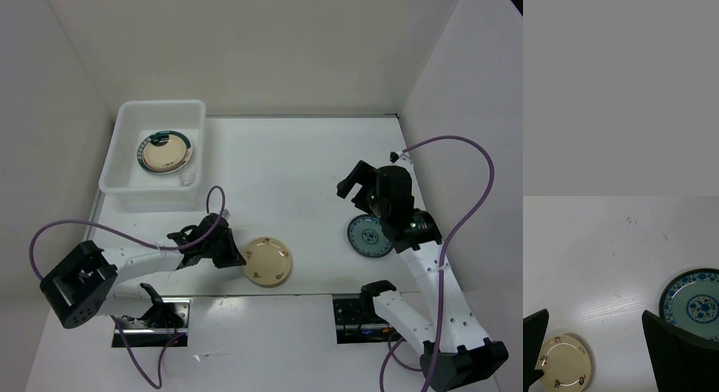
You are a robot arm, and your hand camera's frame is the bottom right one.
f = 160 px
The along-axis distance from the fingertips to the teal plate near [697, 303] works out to 9 centimetres.
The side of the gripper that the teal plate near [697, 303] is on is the right.
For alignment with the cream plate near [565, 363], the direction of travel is left.
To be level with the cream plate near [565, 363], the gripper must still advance 5 centimetres.
